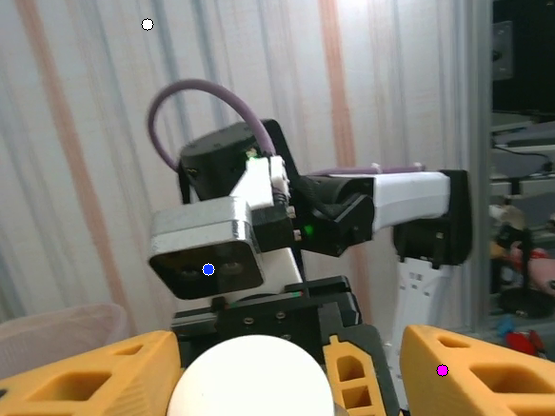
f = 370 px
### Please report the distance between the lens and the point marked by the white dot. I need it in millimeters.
around 661 mm

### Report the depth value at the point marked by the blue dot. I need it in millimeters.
around 156 mm

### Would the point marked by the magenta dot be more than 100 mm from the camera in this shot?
no

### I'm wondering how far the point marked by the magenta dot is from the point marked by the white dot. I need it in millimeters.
around 741 mm

